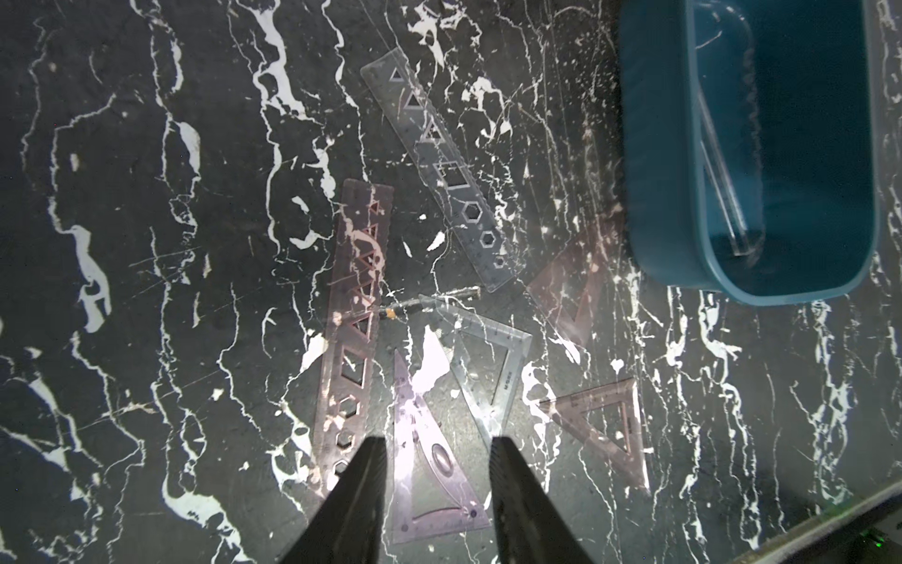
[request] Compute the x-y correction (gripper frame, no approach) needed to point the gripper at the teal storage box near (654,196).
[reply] The gripper should go 144 millimetres right and 37 millimetres up.
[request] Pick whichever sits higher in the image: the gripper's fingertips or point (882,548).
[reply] In the image, the gripper's fingertips appear higher than point (882,548).
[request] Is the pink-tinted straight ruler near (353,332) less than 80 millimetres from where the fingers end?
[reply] nope
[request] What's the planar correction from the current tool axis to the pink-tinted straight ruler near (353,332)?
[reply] Move 54 millimetres left and 29 millimetres down.
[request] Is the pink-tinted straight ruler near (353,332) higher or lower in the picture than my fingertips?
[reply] In the picture, the pink-tinted straight ruler near (353,332) appears higher than the fingertips.
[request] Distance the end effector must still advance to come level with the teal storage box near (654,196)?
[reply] 150 millimetres.
